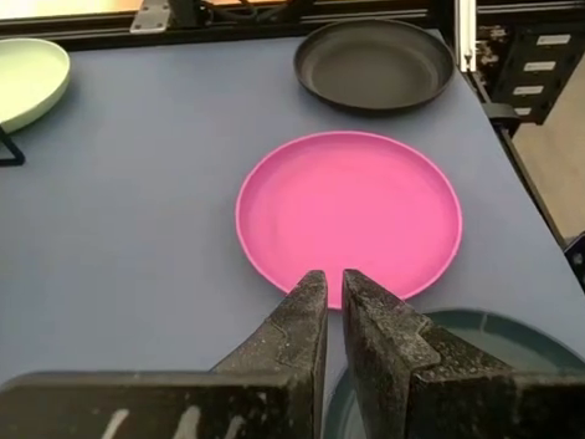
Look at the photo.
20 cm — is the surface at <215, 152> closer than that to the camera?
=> No
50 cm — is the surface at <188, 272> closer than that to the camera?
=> Yes
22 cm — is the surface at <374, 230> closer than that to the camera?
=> No
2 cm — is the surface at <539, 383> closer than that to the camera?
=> No
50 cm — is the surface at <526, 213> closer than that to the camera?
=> Yes
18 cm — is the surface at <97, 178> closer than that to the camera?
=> No
